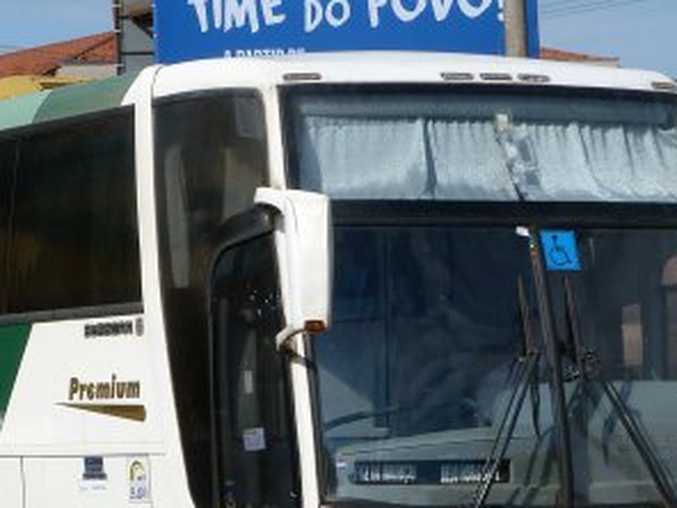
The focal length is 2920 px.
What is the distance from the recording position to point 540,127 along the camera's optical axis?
13.9 m

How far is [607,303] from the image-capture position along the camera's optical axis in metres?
13.5

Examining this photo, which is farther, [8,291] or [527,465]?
[8,291]

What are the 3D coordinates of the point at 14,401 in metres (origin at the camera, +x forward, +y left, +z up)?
(15.32, 1.70, -0.78)

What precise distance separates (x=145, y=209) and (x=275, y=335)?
1.22 metres

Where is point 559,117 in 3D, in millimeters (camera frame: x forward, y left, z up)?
(13963, -1050, 648)

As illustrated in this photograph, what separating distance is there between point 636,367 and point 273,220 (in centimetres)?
186

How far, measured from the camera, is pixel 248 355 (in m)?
13.4

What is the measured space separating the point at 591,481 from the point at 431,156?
1681mm

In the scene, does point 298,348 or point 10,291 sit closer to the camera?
point 298,348

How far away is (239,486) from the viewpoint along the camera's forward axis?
13.4 metres

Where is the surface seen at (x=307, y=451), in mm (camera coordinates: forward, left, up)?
(12926, 137, -877)

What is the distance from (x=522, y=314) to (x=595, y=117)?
126cm

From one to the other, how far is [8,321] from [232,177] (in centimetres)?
230

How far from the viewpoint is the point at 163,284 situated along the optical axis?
13836mm

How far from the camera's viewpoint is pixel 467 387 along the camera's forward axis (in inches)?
514

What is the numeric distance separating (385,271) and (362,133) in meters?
0.71

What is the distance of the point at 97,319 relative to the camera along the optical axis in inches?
569

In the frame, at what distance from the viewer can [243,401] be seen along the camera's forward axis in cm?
1339

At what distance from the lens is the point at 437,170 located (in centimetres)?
1352
